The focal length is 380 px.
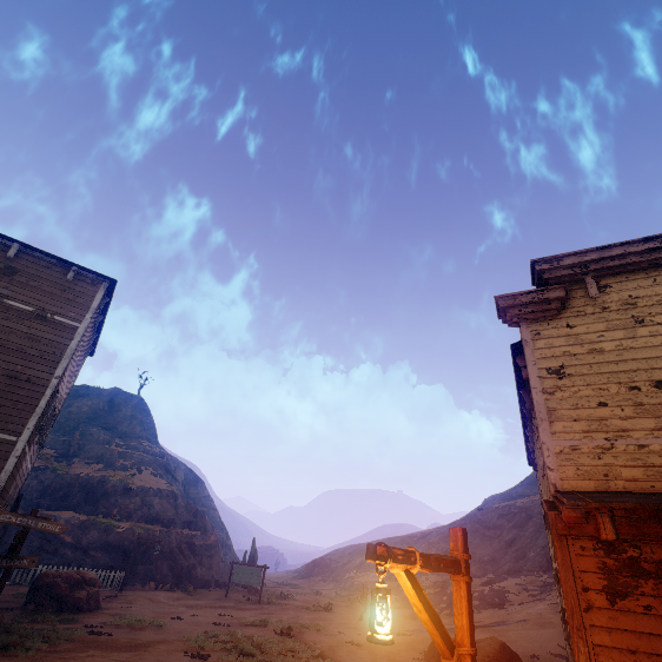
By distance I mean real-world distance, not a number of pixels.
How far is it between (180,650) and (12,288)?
12965 mm

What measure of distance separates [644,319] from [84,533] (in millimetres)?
31648

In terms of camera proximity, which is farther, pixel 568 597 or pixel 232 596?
pixel 232 596

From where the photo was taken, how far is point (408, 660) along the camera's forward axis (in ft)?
47.2

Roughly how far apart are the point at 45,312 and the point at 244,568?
76.4ft

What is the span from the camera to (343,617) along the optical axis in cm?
2322

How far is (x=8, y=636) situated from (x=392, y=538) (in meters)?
60.7

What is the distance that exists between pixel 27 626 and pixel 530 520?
1520 inches

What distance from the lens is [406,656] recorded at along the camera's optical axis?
1486 cm

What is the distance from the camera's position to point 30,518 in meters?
10.7

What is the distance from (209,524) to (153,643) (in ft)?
77.9

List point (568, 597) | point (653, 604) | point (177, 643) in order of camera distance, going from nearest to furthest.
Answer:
point (568, 597)
point (653, 604)
point (177, 643)

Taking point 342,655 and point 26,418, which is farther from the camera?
point 342,655

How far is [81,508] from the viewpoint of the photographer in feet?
95.9

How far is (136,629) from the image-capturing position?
13883 mm

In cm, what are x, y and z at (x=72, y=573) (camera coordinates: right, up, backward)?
(-1142, -1072, -1675)

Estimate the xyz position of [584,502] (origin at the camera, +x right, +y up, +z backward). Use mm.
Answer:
(2839, -1917, -4175)

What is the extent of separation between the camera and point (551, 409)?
6837 mm

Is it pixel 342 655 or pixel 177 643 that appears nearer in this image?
pixel 177 643

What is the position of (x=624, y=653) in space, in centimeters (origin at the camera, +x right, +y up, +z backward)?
(391, -429, -496)

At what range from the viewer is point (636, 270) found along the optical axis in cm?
747

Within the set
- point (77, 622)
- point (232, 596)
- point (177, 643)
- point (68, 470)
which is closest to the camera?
point (177, 643)

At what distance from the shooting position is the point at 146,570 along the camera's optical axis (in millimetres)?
25331
